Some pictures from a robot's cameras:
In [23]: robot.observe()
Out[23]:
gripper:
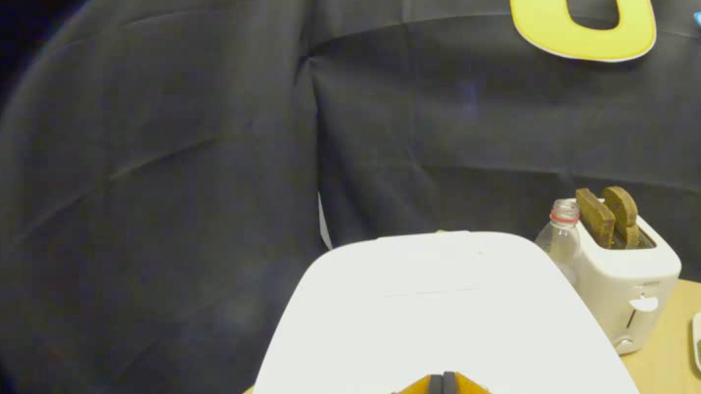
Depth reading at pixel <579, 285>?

0.314 meters

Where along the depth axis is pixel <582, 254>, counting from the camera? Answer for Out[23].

0.315 meters

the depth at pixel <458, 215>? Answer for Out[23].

0.772 meters

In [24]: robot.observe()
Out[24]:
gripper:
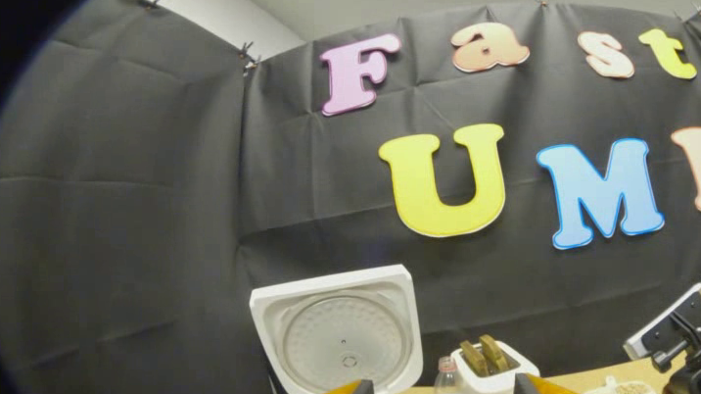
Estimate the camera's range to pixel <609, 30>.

0.749 meters

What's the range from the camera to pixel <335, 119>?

1.070 meters

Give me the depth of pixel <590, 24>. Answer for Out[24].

0.786 meters

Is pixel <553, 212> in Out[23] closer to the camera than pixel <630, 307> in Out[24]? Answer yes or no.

yes

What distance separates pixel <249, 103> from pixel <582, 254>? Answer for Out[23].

0.811 meters

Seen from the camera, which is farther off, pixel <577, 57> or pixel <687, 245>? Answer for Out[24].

pixel <577, 57>

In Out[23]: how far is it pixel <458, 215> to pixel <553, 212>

0.454 meters

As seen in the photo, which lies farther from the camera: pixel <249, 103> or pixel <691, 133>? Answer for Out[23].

pixel <249, 103>

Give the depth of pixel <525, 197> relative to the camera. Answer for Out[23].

0.644 meters

